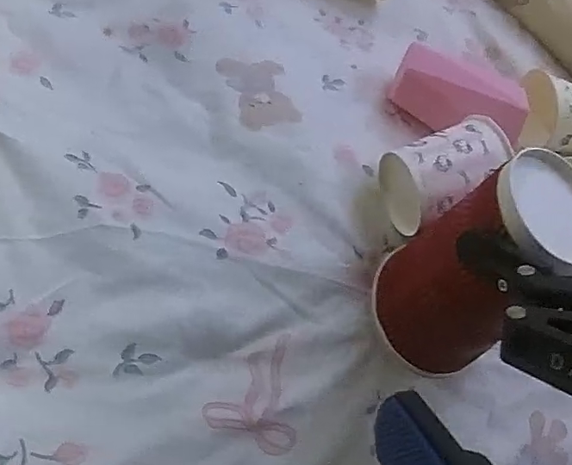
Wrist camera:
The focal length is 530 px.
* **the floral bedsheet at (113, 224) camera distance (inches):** 10.1
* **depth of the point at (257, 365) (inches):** 10.1
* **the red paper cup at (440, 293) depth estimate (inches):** 9.8
